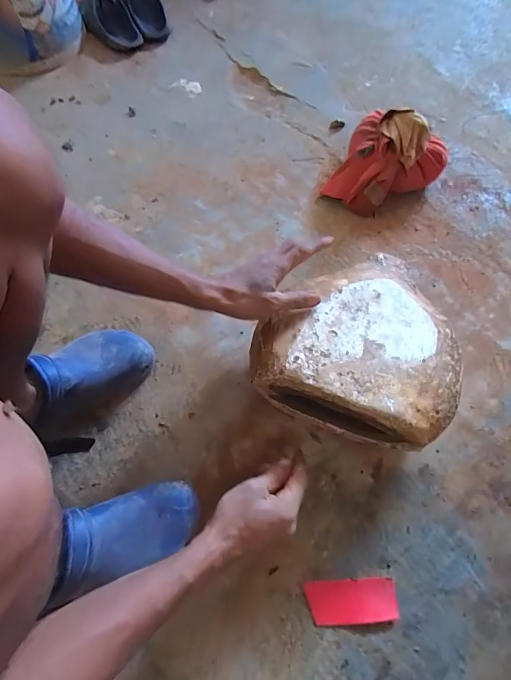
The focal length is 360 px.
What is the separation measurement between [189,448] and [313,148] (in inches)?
25.56

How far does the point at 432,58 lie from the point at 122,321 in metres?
0.91

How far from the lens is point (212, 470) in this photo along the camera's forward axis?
503mm

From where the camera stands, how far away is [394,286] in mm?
495

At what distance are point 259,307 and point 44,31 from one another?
3.062 feet

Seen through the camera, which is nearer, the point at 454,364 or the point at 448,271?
the point at 454,364

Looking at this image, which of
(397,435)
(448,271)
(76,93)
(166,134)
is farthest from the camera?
(76,93)

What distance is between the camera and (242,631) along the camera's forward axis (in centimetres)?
41.0

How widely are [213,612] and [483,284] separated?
628mm

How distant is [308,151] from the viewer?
2.552 feet

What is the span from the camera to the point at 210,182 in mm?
759

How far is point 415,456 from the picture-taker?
483 millimetres

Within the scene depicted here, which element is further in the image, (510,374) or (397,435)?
(510,374)

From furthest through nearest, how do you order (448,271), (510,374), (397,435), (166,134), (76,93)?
(76,93) → (166,134) → (448,271) → (510,374) → (397,435)

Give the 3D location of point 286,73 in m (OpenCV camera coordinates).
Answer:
(0.077, -0.630, 0.913)

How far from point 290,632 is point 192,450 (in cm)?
25.5

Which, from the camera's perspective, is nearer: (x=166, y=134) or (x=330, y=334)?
(x=330, y=334)

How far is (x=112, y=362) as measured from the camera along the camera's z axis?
53.2 centimetres

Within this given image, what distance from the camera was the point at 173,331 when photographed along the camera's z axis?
61.4 centimetres

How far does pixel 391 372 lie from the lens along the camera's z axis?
1.373 feet

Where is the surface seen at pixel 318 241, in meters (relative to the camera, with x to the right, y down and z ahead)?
(0.082, -0.124, 0.475)

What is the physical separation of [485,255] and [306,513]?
0.52 m

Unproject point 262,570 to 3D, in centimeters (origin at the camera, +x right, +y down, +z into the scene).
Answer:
(0.9, 29.0, 43.7)
